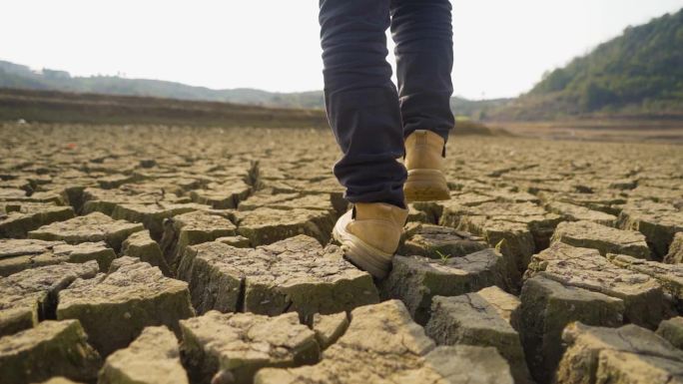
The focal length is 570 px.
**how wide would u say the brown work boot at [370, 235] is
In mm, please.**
Around 132 mm, I'd say.

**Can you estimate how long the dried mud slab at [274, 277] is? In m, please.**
Roughly 0.385 m.

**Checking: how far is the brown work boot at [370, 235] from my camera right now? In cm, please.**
Depth: 116.6 cm.

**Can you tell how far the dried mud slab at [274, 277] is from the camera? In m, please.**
Looks like 1.117 m.

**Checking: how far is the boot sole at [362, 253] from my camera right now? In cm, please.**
Looks like 118.0 cm.

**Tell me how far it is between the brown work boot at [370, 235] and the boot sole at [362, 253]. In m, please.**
It comes to 0.043 m.

